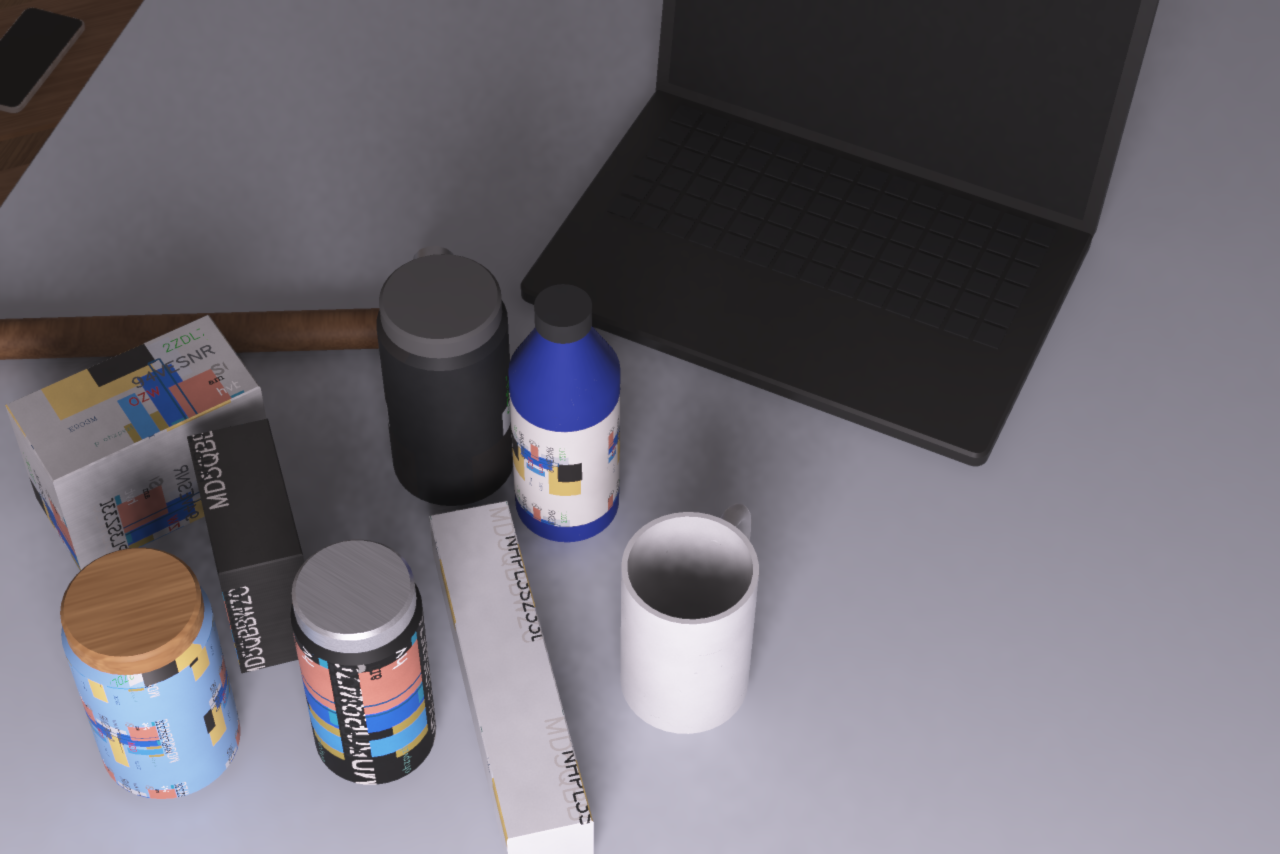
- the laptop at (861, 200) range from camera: 5 ft.
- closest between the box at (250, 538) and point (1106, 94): The box at (250, 538).
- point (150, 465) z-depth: 4 ft.
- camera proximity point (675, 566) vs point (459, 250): Point (675, 566).
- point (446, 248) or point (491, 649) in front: Point (491, 649).
